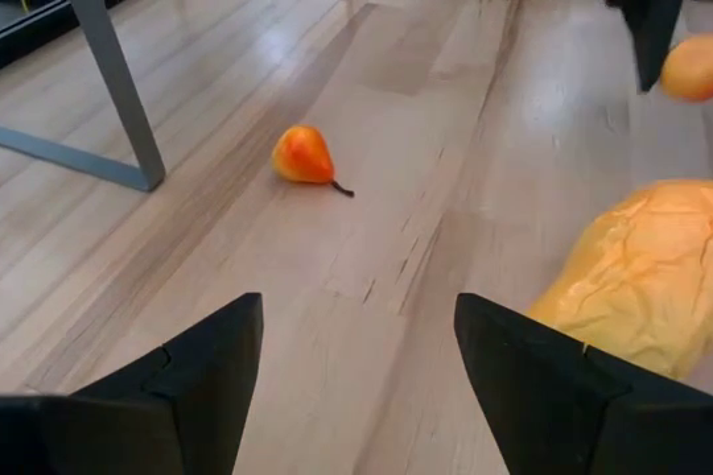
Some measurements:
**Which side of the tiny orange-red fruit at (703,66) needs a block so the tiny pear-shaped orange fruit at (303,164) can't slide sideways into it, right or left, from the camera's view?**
left

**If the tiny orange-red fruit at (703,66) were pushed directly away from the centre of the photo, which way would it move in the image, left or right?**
right

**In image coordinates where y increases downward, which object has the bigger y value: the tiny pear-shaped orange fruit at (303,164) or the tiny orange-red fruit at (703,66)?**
the tiny pear-shaped orange fruit

